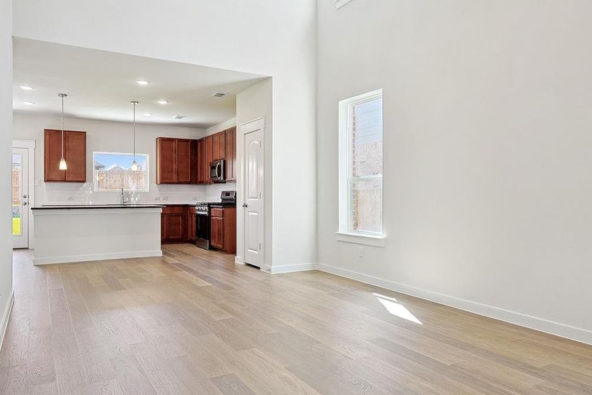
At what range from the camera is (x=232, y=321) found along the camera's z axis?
367cm

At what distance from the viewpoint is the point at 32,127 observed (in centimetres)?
882

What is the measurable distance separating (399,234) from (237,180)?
2938 mm

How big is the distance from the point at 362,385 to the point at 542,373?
108cm

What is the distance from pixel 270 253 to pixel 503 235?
3074 mm

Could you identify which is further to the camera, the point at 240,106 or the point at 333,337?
the point at 240,106

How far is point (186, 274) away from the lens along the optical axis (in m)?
5.90

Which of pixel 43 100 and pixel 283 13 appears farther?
pixel 43 100

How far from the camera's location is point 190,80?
5.98 m

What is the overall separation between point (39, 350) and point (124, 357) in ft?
2.09

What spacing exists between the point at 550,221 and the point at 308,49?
3.98m

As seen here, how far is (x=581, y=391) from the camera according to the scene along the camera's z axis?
92.6 inches

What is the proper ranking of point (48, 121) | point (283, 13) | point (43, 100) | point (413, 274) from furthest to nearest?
point (48, 121) > point (43, 100) > point (283, 13) > point (413, 274)

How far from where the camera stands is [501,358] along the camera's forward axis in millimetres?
2829

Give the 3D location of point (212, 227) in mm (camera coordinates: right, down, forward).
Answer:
(-1570, 574, 8431)

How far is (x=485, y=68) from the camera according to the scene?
12.7 ft

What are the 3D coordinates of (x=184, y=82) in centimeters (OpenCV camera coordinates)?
(-153, -157, 609)

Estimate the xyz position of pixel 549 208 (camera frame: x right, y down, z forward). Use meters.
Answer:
(1.92, 0.08, 3.38)

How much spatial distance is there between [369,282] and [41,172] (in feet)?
23.5

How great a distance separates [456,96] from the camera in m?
4.14

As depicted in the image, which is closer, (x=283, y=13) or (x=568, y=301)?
(x=568, y=301)

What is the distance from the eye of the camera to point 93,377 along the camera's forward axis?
2548 millimetres

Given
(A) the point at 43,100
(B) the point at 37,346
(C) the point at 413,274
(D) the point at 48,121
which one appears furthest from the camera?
(D) the point at 48,121
